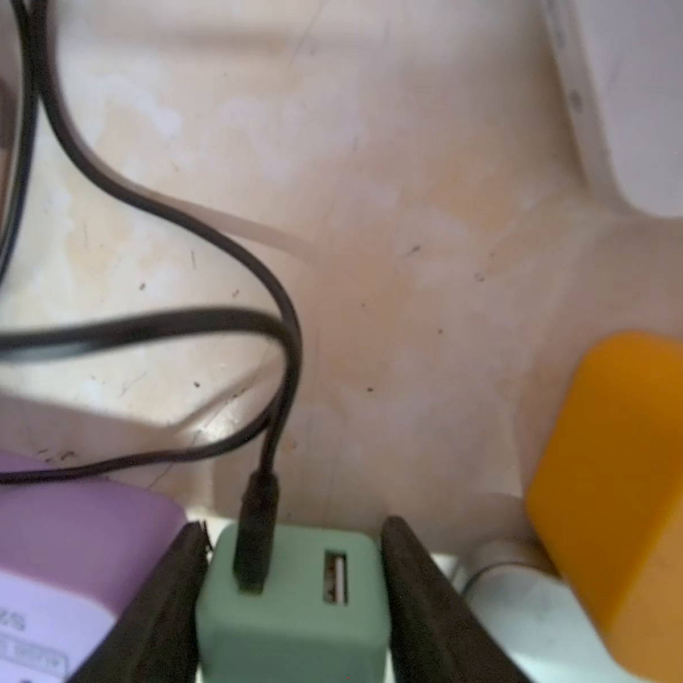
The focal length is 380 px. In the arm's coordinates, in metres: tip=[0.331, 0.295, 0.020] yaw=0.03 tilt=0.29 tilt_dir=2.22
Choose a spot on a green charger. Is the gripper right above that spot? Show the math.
Green charger: at (306, 632)
Going straight down, the gripper lands at: (290, 554)
Gap right in the picture ≈ 0.007 m
Gap up in the picture ≈ 0.004 m
Picture right, in the arm's axes = (cos(yaw), sin(yaw)) = (cos(0.03), sin(0.03)) = (1.000, 0.030)
Picture up, in the arm's axes = (-sin(yaw), cos(yaw)) = (-0.030, 1.000)
Move = gap right × picture right + gap up × picture up = 0.007 × (1.000, 0.030) + 0.004 × (-0.030, 1.000) = (0.007, 0.004) m
Goal = tip + move = (0.331, 0.295) + (0.007, 0.004) = (0.338, 0.299) m
Length of the move = √(0.007² + 0.004²) = 0.008 m
Lined up (within 0.02 m)? 0.008 < 0.02, so yes
